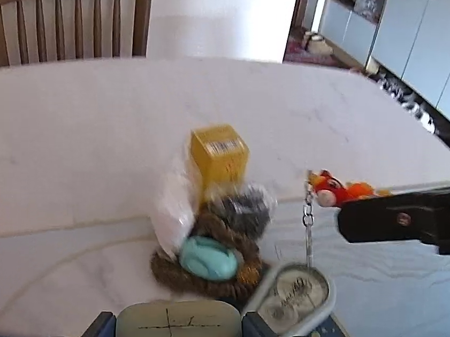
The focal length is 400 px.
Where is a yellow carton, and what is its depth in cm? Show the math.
Position in the image: (220, 152)
Opposite edges: (213, 125), (226, 182)
Span in the image = sqrt((226 - 213)**2 + (182 - 125)**2) = 58 px
Physical span ~ 4.1 cm
Depth = focal length * physical span / span in the image = 400 * 4.1 / 58 = 28.3 cm
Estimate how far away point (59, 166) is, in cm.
34.5
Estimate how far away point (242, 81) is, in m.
0.49
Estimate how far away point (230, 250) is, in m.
0.27
